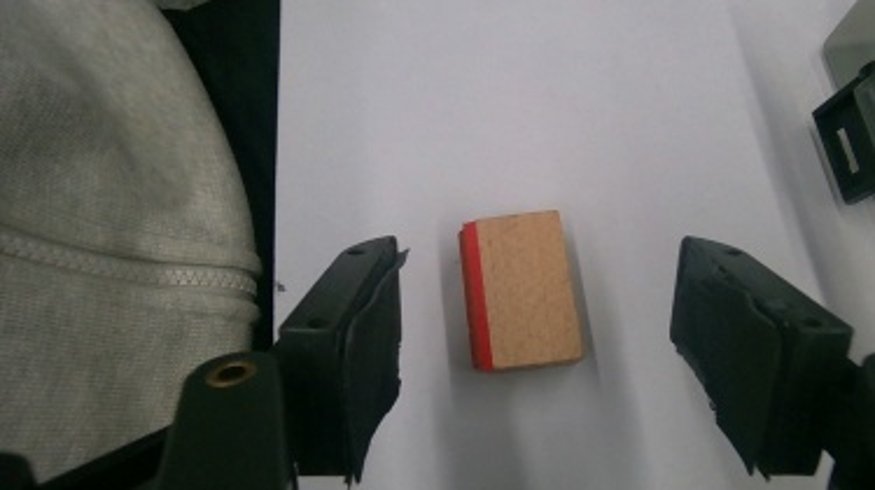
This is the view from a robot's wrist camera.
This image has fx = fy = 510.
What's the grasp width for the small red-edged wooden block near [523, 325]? 2.4 cm
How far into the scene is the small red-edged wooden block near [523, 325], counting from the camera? 11.2 cm
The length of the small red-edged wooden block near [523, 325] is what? 3.5 cm
